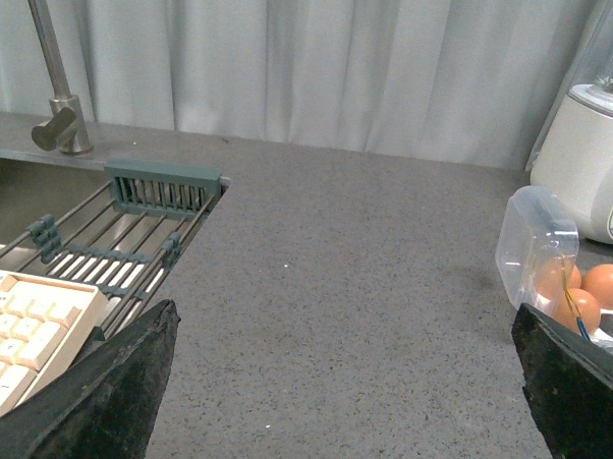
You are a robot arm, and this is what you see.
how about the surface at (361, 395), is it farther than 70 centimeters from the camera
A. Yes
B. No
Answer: B. No
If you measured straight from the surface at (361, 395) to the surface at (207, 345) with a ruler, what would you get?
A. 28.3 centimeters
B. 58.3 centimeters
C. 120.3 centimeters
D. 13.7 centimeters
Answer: D. 13.7 centimeters
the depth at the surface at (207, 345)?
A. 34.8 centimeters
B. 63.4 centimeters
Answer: A. 34.8 centimeters
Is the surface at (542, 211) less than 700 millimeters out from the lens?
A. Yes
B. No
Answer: A. Yes
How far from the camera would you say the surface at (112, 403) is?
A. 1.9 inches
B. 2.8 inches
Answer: B. 2.8 inches
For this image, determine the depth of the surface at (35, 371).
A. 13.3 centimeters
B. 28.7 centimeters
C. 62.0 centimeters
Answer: B. 28.7 centimeters
